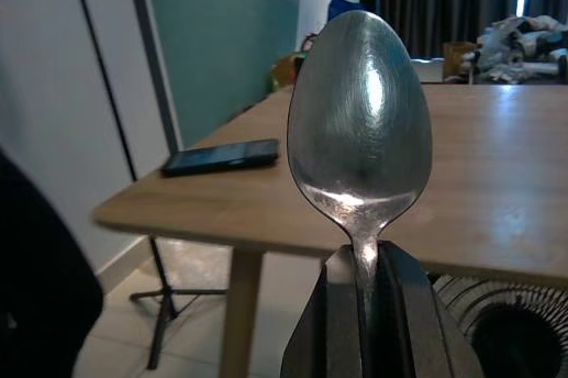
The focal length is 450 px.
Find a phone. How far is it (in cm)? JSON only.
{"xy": [259, 153], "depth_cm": 55.1}
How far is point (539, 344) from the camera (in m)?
0.564
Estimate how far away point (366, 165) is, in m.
0.122
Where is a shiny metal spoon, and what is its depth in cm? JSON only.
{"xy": [359, 128], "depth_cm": 12.2}
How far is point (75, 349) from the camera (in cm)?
74.5
